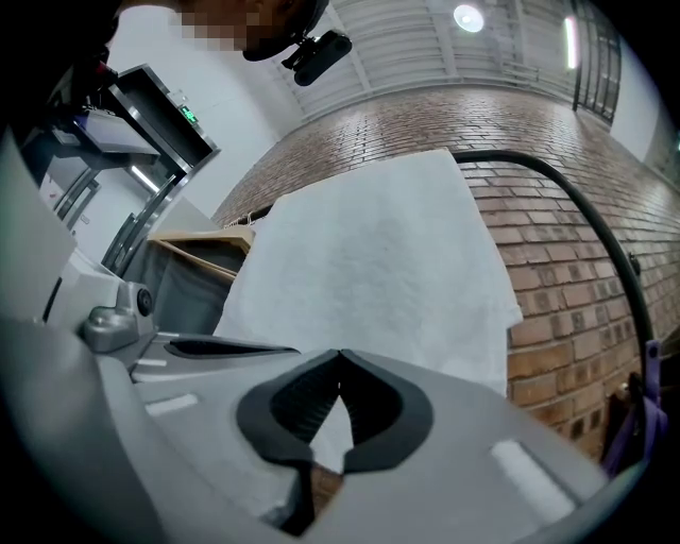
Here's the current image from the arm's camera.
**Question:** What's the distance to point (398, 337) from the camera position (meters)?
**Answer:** Looks like 0.130 meters.

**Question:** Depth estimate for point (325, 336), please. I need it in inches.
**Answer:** Estimated at 6.2 inches.

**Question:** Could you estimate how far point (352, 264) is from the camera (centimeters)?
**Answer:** About 18.9 centimeters.

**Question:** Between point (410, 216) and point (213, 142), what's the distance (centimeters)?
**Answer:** 296.2 centimeters

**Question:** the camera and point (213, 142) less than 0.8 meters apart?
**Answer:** no

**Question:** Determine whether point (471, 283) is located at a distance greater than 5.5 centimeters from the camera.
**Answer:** yes

